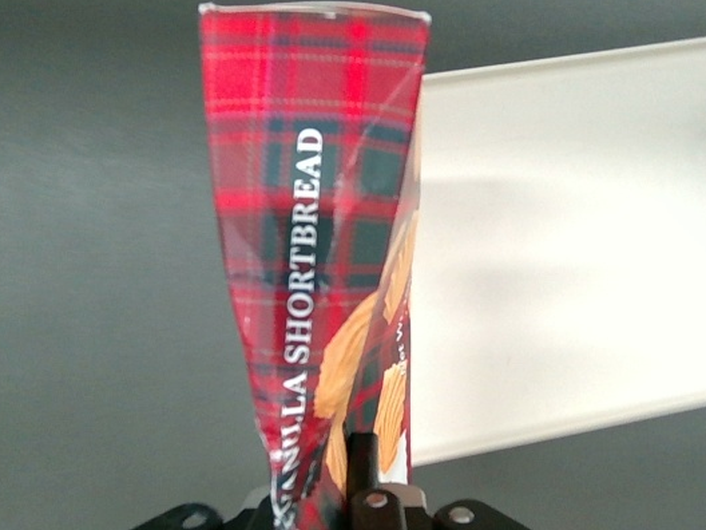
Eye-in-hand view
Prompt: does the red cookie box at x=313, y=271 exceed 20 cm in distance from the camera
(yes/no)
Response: No.

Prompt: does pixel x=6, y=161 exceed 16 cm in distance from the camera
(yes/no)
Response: Yes.

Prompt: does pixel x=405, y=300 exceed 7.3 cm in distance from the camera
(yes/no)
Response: Yes.

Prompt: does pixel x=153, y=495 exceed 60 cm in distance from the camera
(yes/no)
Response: No.

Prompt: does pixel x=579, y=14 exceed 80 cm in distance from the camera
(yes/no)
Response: No.

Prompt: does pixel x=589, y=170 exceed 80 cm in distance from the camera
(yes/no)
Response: No.

